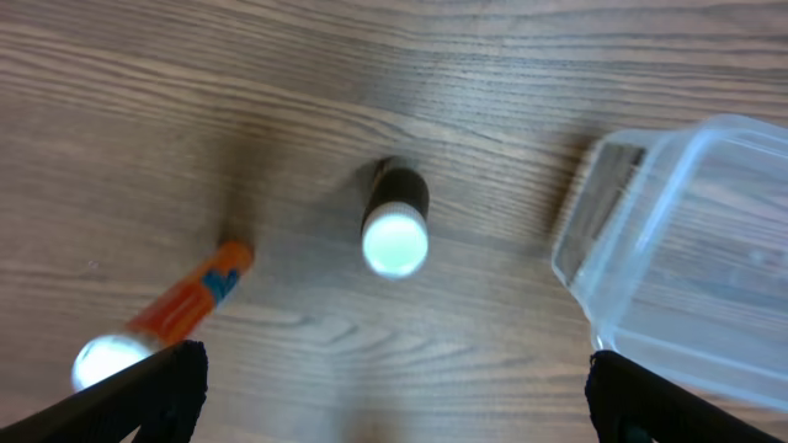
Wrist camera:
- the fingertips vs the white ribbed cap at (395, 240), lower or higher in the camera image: lower
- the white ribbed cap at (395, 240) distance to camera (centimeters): 17.5
